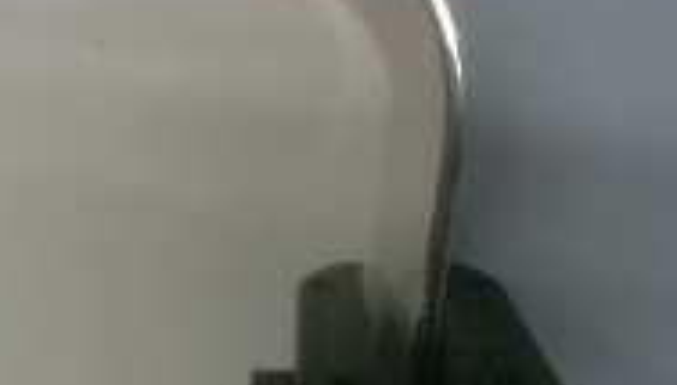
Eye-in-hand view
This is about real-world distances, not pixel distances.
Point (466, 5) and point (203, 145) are 4.5 cm apart.
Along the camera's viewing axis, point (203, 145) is 12.0 cm out.
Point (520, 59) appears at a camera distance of 12.0 cm.
